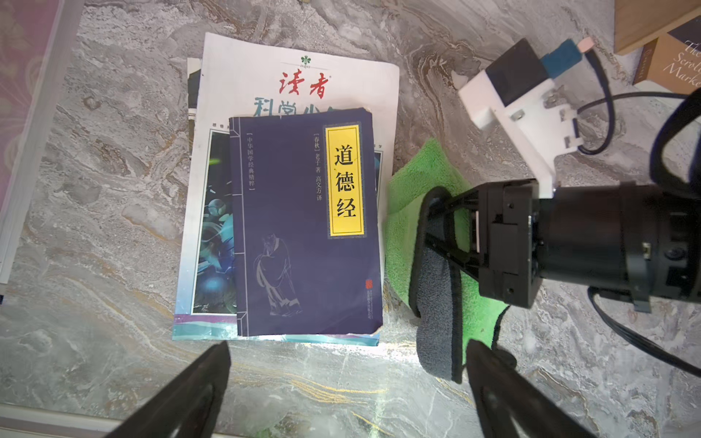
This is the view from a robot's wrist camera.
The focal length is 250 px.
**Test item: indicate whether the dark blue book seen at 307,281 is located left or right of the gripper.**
left

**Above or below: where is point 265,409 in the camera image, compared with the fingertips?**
below

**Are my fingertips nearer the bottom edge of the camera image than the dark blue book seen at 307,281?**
yes

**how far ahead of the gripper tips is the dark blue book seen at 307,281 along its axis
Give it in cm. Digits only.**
10.7

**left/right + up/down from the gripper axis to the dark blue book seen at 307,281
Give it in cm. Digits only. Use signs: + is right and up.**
-3.5, -6.0

